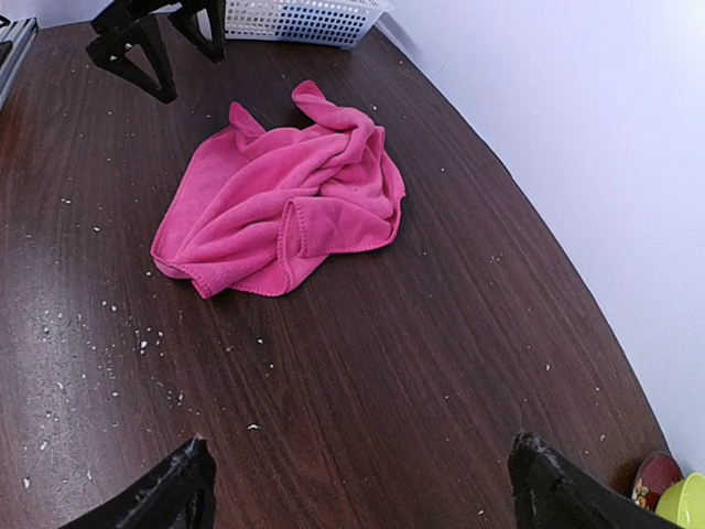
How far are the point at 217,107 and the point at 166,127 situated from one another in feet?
0.236

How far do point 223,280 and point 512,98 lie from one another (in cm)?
48.4

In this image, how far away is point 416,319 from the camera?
1.097 feet

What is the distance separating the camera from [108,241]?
0.275m

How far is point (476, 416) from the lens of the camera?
0.297 metres

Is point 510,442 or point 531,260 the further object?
point 531,260

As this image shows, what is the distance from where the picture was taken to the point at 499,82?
51.0 cm

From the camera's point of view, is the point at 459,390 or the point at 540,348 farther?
the point at 540,348

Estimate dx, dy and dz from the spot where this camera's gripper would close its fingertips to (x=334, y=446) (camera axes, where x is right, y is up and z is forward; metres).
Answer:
(-0.019, -0.080, 0.158)

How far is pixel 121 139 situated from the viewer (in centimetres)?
33.9

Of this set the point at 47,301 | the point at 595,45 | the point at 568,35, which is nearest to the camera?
the point at 47,301

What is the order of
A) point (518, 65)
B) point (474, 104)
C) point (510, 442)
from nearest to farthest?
point (510, 442), point (518, 65), point (474, 104)

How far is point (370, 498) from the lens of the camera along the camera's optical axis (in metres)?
0.234

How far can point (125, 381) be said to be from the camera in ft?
0.733

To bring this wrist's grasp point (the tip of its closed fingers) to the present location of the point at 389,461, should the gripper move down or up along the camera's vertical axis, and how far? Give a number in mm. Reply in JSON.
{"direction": "down", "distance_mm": 96}

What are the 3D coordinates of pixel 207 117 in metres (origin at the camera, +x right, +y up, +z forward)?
(-0.178, 0.171, 0.396)

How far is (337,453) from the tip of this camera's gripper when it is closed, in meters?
0.178

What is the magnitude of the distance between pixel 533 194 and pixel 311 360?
1.353 feet

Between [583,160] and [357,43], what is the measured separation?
43.0 centimetres

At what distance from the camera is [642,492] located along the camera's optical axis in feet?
0.935

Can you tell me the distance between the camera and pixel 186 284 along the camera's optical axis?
0.281 meters

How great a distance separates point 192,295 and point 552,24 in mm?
556

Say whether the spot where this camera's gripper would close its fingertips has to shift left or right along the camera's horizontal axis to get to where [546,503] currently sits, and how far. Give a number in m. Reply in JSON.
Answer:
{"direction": "right", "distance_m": 0.044}

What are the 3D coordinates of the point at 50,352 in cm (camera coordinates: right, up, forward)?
(-23.3, -6.8, 21.0)

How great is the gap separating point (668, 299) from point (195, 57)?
0.721 metres

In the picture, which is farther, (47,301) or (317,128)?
(317,128)

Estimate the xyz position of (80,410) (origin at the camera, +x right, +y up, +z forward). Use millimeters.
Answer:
(-196, -105, 199)
